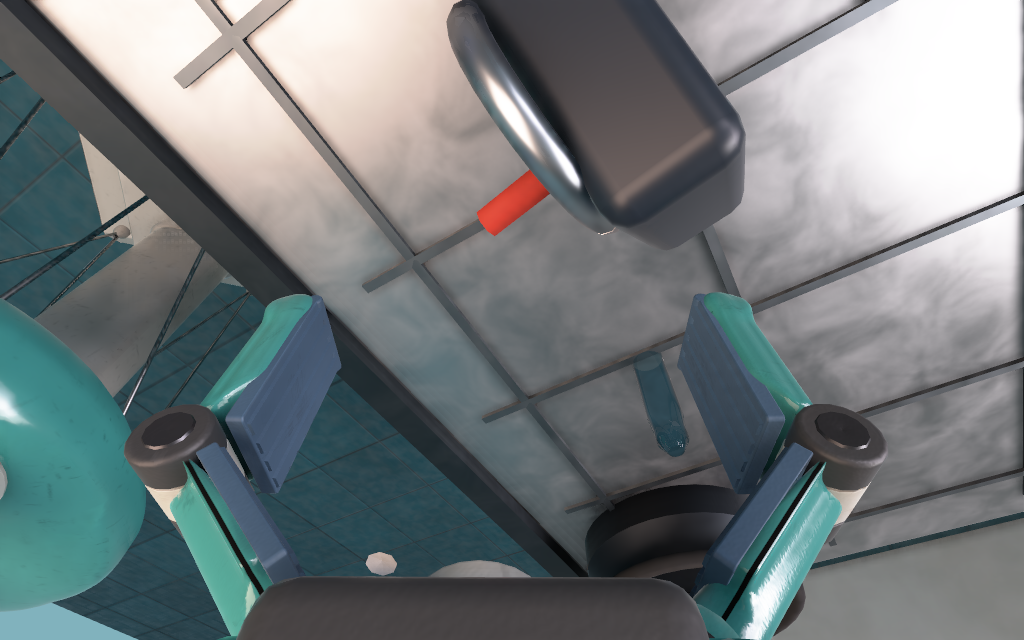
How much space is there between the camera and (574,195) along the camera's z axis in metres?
0.118

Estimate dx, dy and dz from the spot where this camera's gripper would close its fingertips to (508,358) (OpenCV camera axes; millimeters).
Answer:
(-2, 33, 316)

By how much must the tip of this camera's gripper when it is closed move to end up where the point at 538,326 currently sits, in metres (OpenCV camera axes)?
(0.024, 0.003, 0.294)

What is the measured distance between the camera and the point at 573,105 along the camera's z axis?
0.374 feet

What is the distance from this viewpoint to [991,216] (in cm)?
36.1

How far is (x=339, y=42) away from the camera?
305mm

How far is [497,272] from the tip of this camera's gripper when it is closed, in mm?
266

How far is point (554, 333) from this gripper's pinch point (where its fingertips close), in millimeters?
301

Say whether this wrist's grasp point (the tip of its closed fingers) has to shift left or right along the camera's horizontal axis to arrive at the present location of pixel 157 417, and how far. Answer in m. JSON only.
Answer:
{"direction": "left", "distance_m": 0.066}

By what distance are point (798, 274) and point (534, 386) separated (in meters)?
0.243

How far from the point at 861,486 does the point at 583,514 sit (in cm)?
54.8

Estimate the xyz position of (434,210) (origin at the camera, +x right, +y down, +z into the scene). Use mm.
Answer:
(-58, -82, 369)

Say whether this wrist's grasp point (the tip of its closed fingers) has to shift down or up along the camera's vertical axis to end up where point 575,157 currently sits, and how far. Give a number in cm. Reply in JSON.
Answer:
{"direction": "up", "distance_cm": 4.1}

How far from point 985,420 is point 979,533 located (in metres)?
2.312

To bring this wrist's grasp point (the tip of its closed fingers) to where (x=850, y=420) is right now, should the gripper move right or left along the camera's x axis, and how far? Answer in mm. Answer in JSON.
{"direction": "right", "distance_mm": 63}

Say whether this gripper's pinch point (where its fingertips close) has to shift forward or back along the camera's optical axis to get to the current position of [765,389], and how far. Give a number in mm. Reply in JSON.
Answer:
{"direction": "back", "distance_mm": 37}

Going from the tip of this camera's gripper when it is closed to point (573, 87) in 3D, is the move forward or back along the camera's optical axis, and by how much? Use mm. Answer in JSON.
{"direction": "back", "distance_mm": 22}

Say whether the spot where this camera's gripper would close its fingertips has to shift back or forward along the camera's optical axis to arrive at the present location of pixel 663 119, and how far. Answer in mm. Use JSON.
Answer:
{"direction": "back", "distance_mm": 30}

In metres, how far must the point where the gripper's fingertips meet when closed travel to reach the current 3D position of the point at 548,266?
0.265

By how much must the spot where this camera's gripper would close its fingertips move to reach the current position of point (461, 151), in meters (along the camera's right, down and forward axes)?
(-0.034, -0.119, 0.206)
